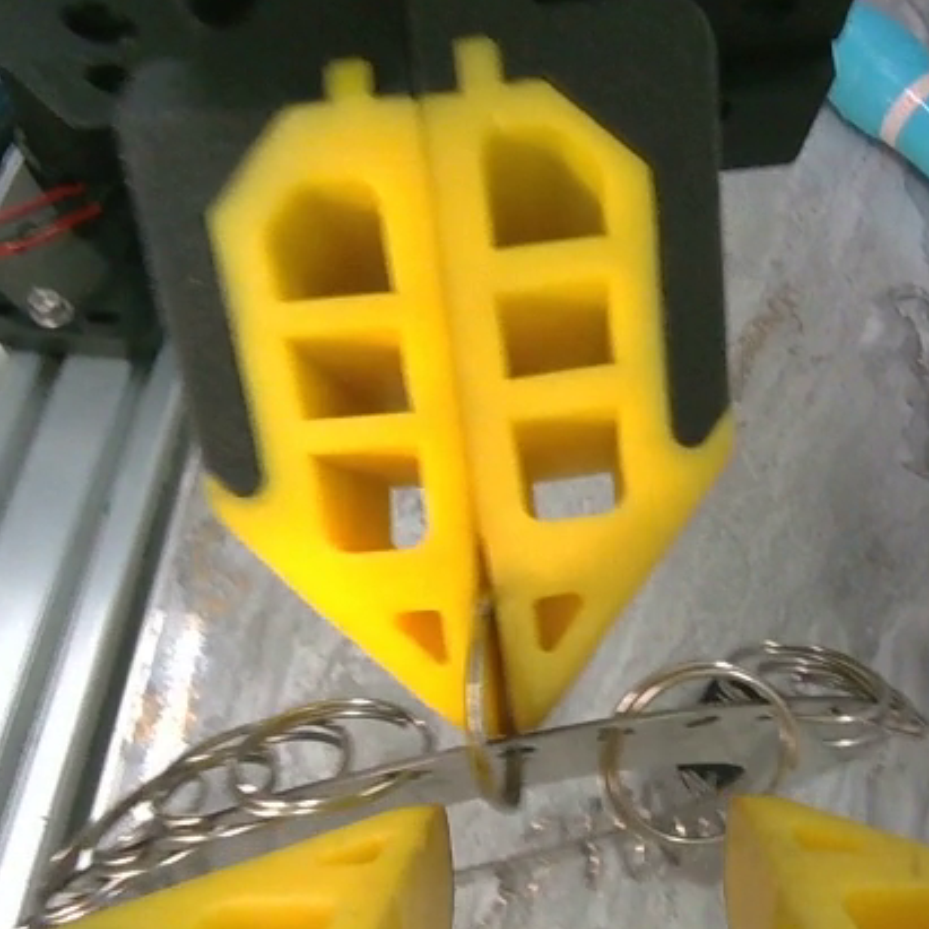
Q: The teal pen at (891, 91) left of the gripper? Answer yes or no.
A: No.
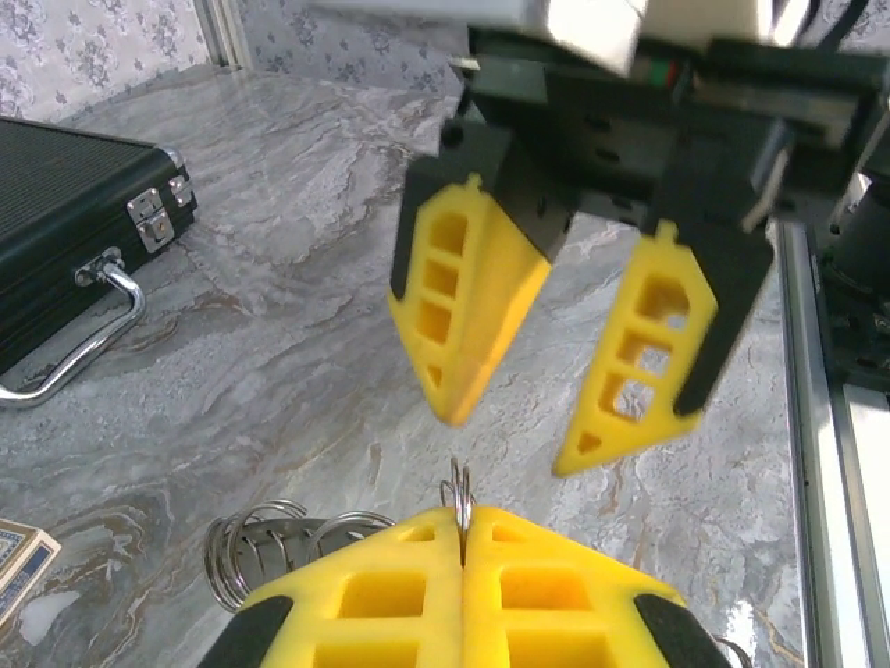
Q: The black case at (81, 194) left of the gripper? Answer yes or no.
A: Yes.
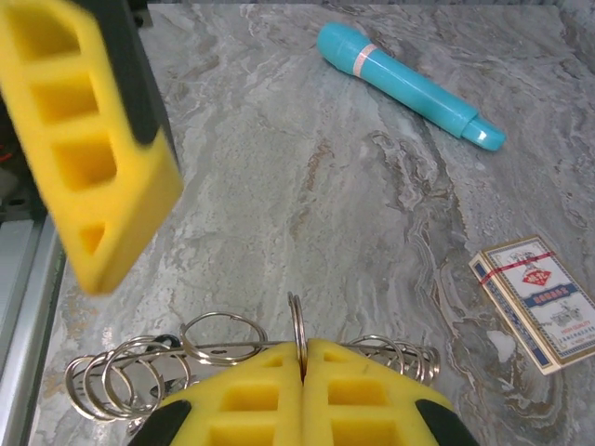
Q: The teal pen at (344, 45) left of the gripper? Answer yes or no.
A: No.
